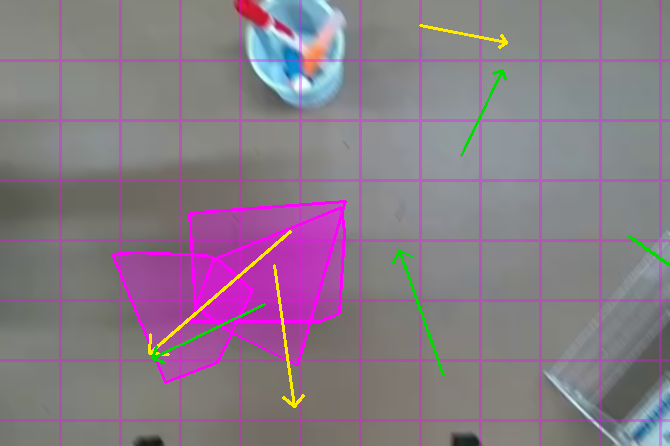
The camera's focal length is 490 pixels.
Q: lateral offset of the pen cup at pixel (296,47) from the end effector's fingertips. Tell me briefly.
Roughly 3.5 cm left.
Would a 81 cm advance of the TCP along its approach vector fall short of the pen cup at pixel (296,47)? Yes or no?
no
